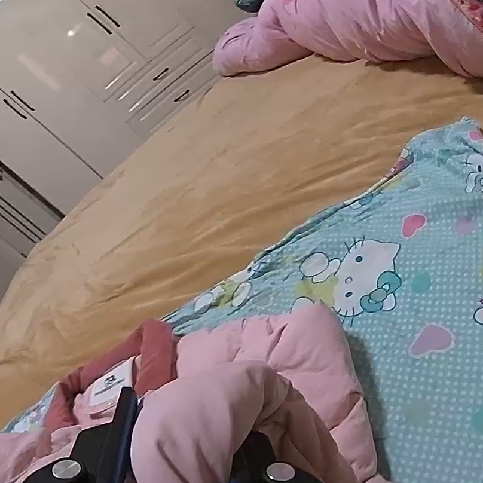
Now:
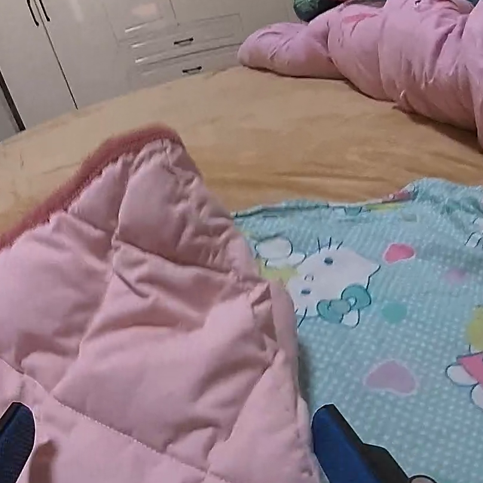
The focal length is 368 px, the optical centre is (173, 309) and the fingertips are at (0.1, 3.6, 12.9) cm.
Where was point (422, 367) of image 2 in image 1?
[454, 321]
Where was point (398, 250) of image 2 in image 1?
[412, 222]
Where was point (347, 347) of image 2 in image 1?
[391, 328]
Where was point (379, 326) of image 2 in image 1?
[413, 300]
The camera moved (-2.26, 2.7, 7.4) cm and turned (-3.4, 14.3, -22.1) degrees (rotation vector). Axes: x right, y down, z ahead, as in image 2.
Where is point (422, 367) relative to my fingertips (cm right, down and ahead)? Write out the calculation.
Match in image 1: (454, 321)
Lens distortion: too large to triangulate
Depth by eye ≈ 19.9 cm
Right of the camera ≈ 16.4 cm
Down from the camera ≈ 3.8 cm
From the fingertips = (right, down, depth) - fingertips = (16.4, 3.8, 19.9) - (0.1, 3.6, 12.9) = (16.3, 0.2, 7.0) cm
Between the fingers? no
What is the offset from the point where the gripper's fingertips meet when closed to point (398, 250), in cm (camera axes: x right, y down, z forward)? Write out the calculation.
Match in image 1: (412, 222)
Lens distortion: too large to triangulate
Depth by eye ≈ 27.8 cm
Right of the camera ≈ 19.9 cm
Down from the camera ≈ -5.2 cm
From the fingertips = (right, down, depth) - fingertips = (19.9, -5.2, 27.8) - (0.1, 3.6, 12.9) = (19.8, -8.8, 14.9) cm
Between the fingers? no
